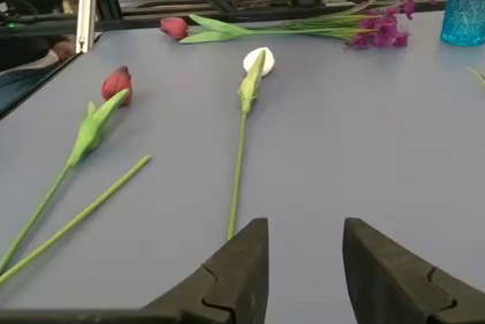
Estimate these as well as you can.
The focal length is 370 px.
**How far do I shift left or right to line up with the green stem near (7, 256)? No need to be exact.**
For the green stem near (7, 256): 19 centimetres left.

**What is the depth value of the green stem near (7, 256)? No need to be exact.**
Depth: 25 centimetres.

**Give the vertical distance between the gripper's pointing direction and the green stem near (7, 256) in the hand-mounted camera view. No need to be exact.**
Target offset 9 centimetres down.

